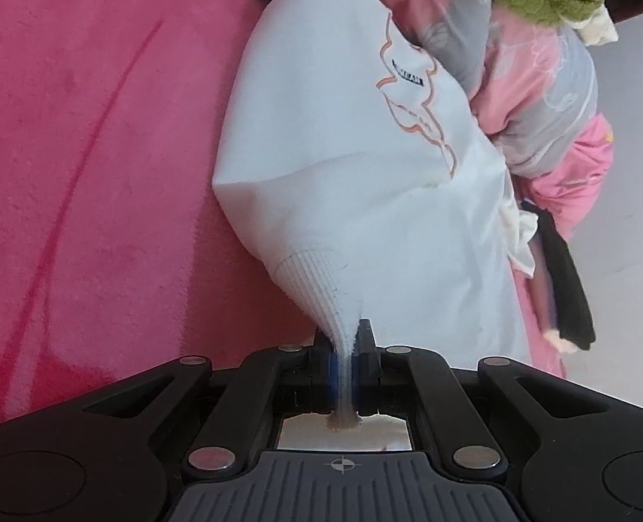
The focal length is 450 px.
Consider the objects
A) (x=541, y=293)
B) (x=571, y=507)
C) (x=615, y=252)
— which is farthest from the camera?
(x=615, y=252)

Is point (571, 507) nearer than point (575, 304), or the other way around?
point (571, 507)

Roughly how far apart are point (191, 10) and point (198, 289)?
0.483 ft

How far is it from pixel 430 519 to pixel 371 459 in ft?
0.052

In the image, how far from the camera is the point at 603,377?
1.315m

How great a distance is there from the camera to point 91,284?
13.1cm

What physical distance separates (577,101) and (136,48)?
0.778 meters

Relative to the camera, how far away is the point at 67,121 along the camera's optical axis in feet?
0.438

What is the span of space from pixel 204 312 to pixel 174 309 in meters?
0.014

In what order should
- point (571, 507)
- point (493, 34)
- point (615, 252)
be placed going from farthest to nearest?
point (615, 252) > point (493, 34) > point (571, 507)

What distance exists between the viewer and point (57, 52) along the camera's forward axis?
0.132m

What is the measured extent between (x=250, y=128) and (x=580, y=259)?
1.613 metres

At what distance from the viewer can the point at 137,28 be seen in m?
0.168

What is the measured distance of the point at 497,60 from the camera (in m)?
0.578

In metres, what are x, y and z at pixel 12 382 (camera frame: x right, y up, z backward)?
(-0.086, -0.036, -0.100)

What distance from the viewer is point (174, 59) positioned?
0.186 metres

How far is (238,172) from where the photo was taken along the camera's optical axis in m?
0.186

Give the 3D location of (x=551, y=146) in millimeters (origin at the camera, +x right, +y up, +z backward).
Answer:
(459, 224, -792)

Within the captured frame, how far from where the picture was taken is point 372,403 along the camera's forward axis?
10.8 cm

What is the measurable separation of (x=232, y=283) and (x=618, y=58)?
2.104 meters

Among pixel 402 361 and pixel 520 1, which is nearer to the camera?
pixel 402 361

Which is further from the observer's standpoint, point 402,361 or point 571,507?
point 402,361

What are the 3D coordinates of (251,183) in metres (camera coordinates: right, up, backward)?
(-0.029, 0.032, -0.182)
